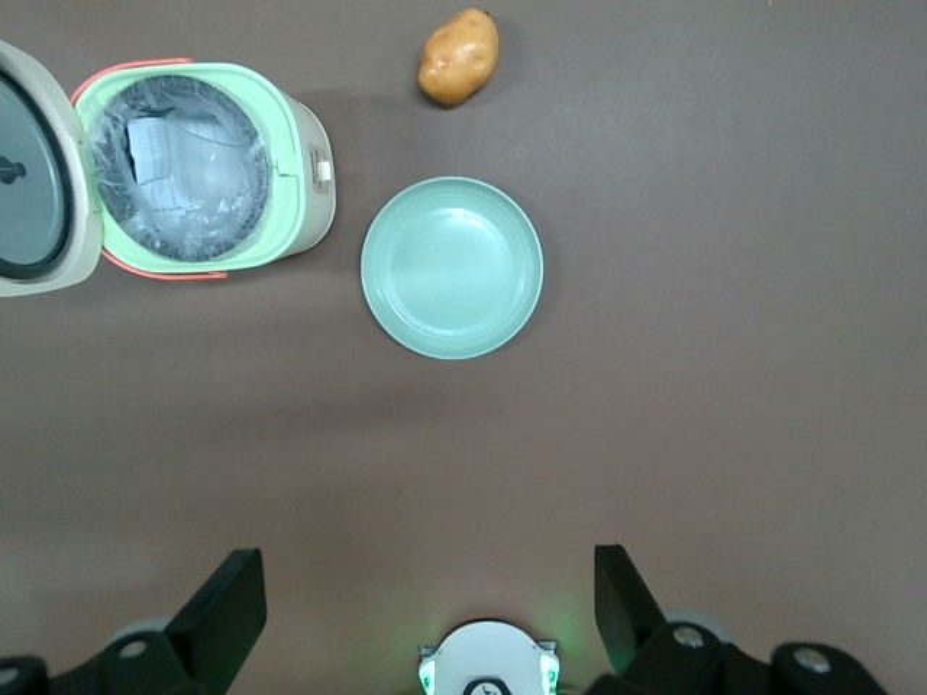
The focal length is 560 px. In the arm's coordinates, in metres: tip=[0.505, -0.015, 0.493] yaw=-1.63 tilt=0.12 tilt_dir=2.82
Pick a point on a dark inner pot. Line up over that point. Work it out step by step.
Dark inner pot: pixel (183, 167)
Spot straight below the gripper: (476, 290)
Error right in the picture ≈ -0.224 m
Error up in the picture ≈ 0.127 m
Picture right, in the arm's axes = (cos(yaw), sin(yaw)) = (cos(-1.63), sin(-1.63)) = (-0.059, -0.998)
Picture up, in the arm's axes = (-sin(yaw), cos(yaw)) = (0.998, -0.059)
Move = error right × picture right + error up × picture up = -0.224 × (-0.059, -0.998) + 0.127 × (0.998, -0.059) = (0.140, 0.216) m
New position = tip + move = (0.505, -0.015) + (0.140, 0.216) = (0.645, 0.201) m
Distance to move = √(0.140² + 0.216²) = 0.257 m
Already lined up (within 0.02 m)? 0.257 ≥ 0.02, so no
